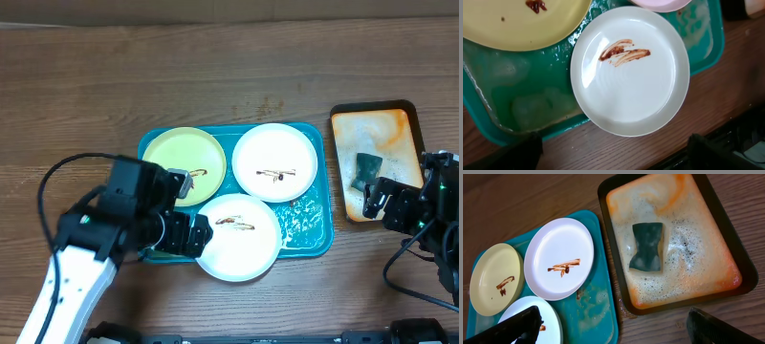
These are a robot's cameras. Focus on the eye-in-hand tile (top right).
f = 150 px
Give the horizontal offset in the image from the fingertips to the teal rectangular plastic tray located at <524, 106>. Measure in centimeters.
Left: 11.9 cm

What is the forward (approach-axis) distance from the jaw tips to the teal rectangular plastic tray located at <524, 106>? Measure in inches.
3.9 in

